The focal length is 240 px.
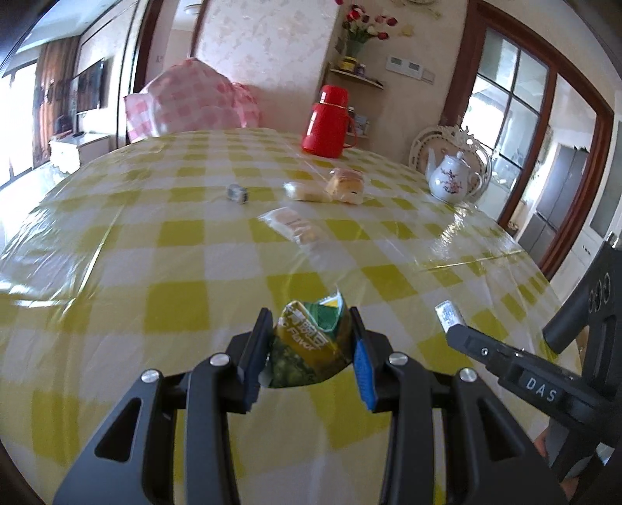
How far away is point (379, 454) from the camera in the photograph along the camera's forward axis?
0.374 ft

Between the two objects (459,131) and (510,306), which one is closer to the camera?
(510,306)

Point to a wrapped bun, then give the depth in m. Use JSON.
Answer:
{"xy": [346, 184], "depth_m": 0.411}

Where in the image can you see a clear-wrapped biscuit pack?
(295, 225)

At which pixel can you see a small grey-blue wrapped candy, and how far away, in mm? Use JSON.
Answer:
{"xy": [237, 193], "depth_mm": 334}

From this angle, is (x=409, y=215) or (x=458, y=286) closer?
(x=458, y=286)

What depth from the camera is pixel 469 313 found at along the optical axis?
0.253 meters

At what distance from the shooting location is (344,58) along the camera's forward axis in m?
1.013

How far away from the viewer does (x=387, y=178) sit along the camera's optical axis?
26.51 inches

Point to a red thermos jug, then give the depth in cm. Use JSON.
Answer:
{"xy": [328, 122], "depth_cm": 64.8}

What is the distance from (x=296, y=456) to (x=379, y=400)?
0.093 m

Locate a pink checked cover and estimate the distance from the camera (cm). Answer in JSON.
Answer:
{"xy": [190, 101], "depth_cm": 90.4}

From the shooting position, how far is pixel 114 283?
16.8cm

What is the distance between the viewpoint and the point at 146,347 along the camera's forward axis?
137 mm

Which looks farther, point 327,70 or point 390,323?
point 327,70

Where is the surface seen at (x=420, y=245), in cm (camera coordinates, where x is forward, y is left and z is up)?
(37.0, -18.3, 1.8)

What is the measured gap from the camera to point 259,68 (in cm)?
108.9

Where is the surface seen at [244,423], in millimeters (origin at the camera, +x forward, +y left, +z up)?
(118, 41, -104)

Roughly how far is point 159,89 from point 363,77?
111.8 centimetres

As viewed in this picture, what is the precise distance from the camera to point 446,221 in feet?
1.667

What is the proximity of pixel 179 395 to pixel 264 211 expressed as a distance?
29.6cm

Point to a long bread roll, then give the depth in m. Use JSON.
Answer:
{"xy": [307, 192], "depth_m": 0.392}

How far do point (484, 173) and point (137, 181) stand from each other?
1579 mm
